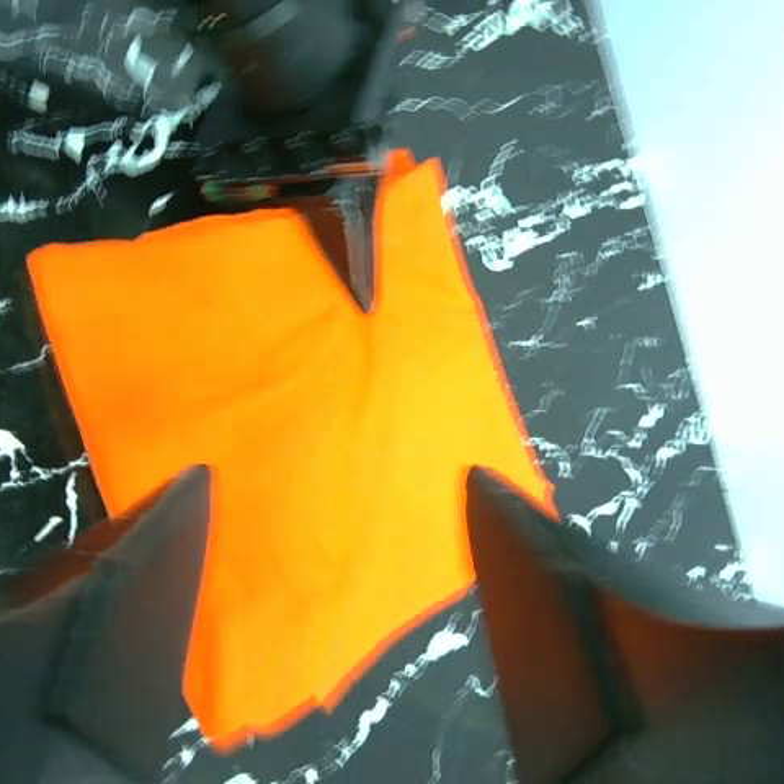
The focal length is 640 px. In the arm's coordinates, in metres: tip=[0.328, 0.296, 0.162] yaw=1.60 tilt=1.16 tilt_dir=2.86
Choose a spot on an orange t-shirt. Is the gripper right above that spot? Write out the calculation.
Orange t-shirt: pixel (214, 347)
Spot straight below the gripper: (146, 502)
Gap right in the image: about 0.013 m
Gap up in the image: about 0.059 m
Image right, in the arm's axes = (cos(yaw), sin(yaw)) = (cos(1.60), sin(1.60)) = (-0.029, 1.000)
Image up, in the arm's axes = (-sin(yaw), cos(yaw)) = (-1.000, -0.029)
Move = gap right * image right + gap up * image up = 0.013 * (-0.029, 1.000) + 0.059 * (-1.000, -0.029) = (-0.059, 0.011) m
New position = tip + move = (0.328, 0.296) + (-0.059, 0.011) = (0.269, 0.307) m
Distance to move = sqrt((-0.059)^2 + 0.011^2) = 0.060 m
Lined up (within 0.02 m)? 0.060 >= 0.02, so no
